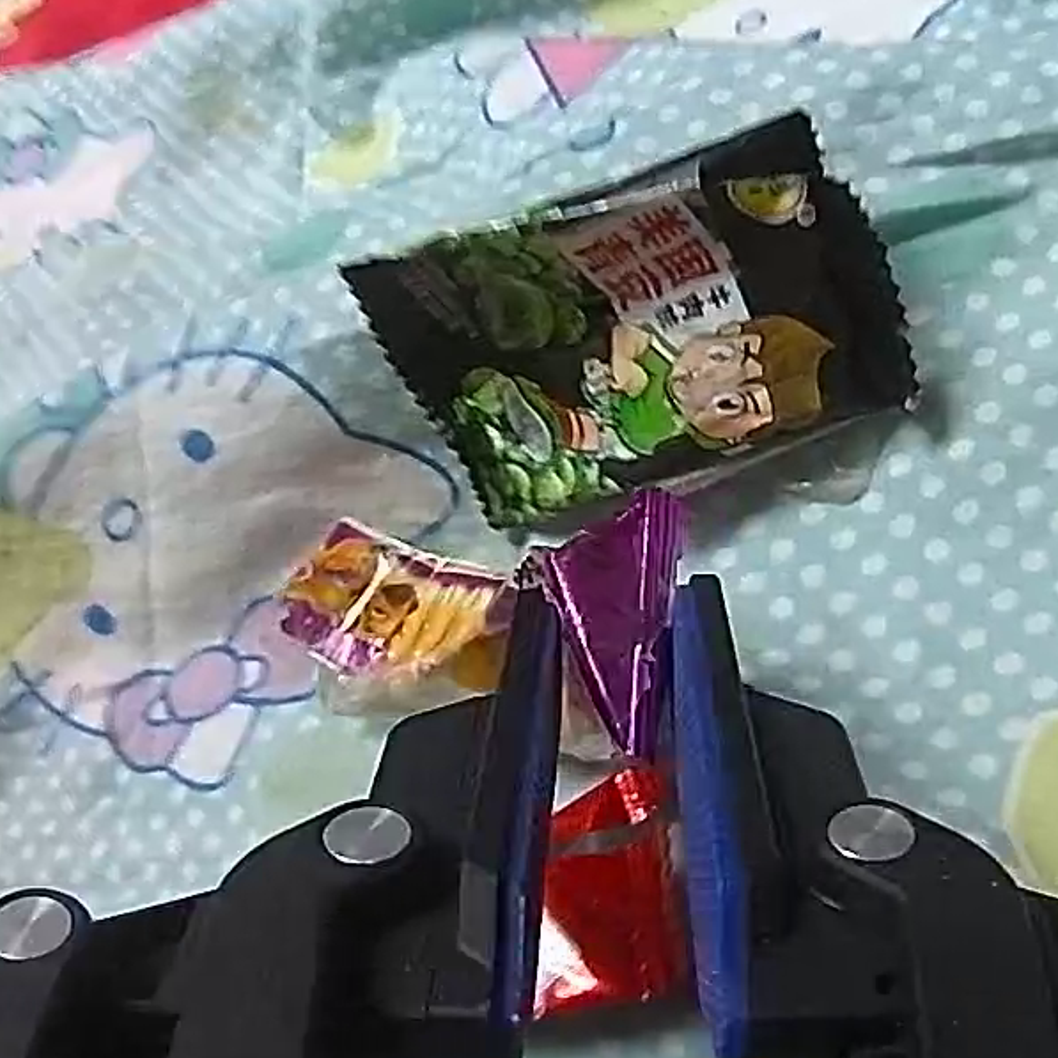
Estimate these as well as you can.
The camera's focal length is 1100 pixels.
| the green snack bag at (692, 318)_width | 1.7 inches |
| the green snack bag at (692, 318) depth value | 6.2 inches |
